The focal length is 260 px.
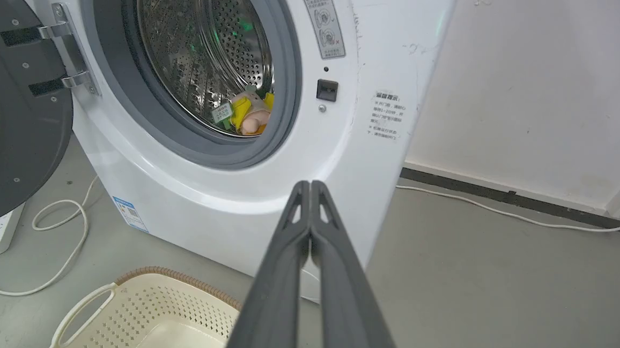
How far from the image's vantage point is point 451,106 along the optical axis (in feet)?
2.413

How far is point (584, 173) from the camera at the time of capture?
703 mm

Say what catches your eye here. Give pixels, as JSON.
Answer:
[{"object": "white cable", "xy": [497, 211]}]

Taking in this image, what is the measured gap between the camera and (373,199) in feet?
1.071

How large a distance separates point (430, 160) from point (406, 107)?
2.221 feet

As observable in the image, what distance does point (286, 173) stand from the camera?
38.3 centimetres

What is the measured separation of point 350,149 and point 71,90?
18.37 inches

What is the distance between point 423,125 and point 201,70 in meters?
0.633

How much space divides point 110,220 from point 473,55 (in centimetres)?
107.5

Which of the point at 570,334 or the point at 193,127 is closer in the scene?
the point at 193,127

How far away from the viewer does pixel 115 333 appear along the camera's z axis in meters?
0.446

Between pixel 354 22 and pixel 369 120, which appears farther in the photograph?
pixel 369 120

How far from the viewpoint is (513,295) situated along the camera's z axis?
0.608 meters

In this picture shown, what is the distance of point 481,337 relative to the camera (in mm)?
539

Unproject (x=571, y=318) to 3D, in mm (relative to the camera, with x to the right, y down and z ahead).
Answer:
(590, 327, 565)

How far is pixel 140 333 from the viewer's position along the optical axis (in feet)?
1.623

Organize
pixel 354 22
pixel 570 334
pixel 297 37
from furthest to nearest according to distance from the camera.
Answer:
pixel 570 334
pixel 297 37
pixel 354 22

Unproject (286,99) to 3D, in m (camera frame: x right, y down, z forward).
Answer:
(-0.028, -0.089, 0.308)
